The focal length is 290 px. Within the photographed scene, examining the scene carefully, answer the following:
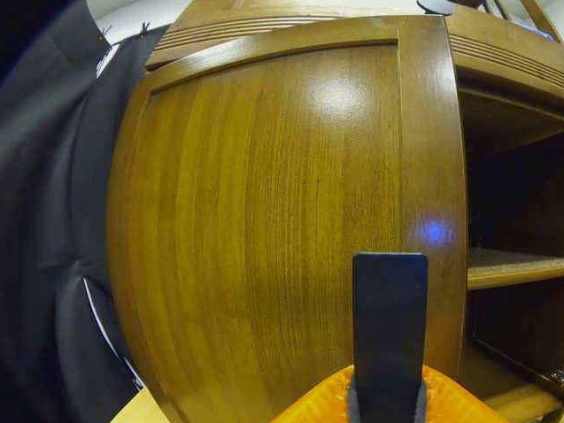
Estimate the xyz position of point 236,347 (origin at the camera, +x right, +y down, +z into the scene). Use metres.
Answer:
(-0.041, 0.108, 0.186)

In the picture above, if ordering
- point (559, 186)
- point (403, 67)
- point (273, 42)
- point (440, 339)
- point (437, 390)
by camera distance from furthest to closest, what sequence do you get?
point (559, 186) > point (273, 42) > point (403, 67) > point (440, 339) > point (437, 390)

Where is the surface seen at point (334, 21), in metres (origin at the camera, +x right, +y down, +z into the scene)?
(0.023, -0.172, 0.179)

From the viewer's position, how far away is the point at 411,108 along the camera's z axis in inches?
5.90

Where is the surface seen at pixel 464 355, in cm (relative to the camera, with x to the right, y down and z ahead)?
(38.6, 38.2, 46.8)

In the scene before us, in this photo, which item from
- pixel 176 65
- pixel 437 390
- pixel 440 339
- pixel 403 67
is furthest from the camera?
pixel 176 65

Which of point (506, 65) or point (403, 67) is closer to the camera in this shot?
point (403, 67)

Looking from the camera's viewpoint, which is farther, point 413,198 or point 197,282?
point 197,282

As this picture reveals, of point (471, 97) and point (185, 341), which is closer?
point (185, 341)

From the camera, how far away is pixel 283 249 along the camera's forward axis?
0.177 m

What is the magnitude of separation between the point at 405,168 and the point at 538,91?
25.5 centimetres

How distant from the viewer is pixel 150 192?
0.222m

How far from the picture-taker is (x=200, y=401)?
200mm

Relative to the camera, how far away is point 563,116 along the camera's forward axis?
207 millimetres

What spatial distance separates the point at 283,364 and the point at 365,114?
0.197 metres

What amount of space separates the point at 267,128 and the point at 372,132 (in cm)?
7.0

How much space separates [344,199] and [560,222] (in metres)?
0.383

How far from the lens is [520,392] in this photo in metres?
0.261

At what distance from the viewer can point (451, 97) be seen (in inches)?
5.45

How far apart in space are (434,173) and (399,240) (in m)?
0.049

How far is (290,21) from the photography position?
0.785ft

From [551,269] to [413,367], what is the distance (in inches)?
10.15

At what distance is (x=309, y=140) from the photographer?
0.577 ft
